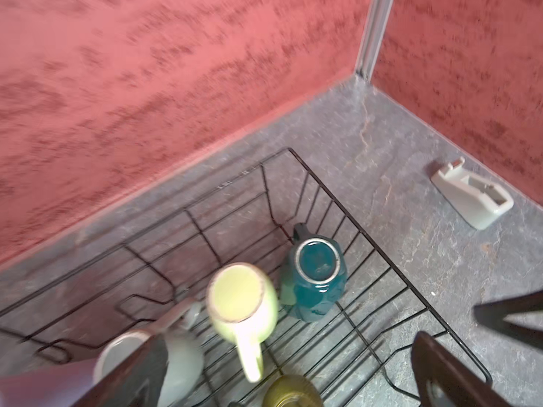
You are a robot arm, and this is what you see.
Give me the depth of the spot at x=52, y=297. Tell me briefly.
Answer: It's about 15.5 inches away.
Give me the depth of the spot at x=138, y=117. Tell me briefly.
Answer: It's about 16.1 inches away.
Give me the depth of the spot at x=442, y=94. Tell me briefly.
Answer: It's about 20.8 inches away.
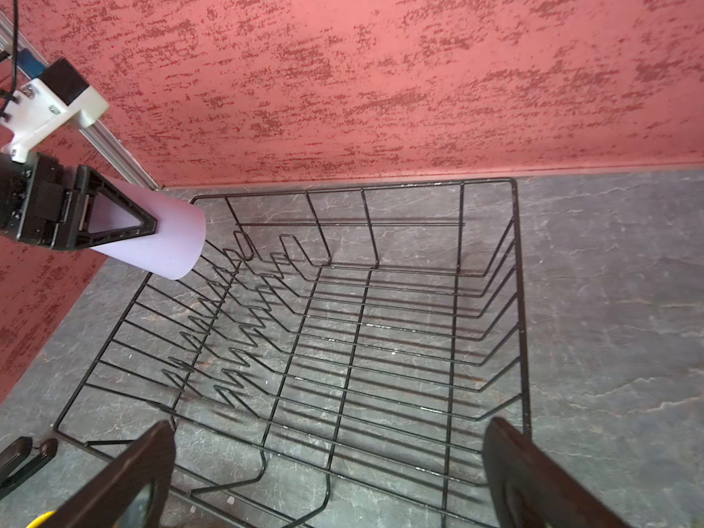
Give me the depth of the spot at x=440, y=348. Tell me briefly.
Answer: It's about 15.1 inches away.
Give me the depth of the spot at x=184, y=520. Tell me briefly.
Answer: It's about 13.5 inches away.
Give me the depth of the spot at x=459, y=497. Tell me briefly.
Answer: It's about 12.0 inches away.
